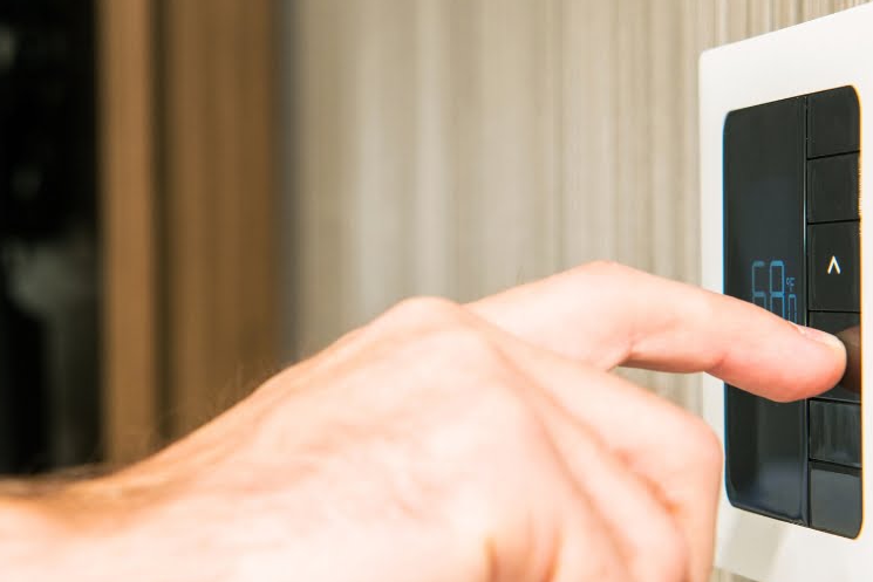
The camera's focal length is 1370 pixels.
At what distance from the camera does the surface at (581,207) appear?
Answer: About 383 mm.
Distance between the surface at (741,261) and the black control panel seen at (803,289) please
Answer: About 23 mm.
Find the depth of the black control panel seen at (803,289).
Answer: About 280 mm.
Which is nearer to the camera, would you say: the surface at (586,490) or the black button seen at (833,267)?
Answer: The surface at (586,490).
